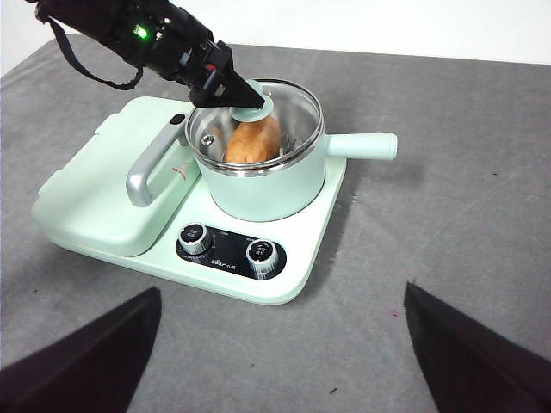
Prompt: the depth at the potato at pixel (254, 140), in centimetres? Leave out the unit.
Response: 43.6

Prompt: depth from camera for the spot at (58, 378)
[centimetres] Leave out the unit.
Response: 7.5

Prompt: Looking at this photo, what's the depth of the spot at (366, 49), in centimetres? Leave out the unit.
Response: 78.3

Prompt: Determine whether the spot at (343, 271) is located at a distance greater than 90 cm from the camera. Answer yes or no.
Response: no

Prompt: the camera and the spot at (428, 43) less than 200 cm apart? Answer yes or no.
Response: yes

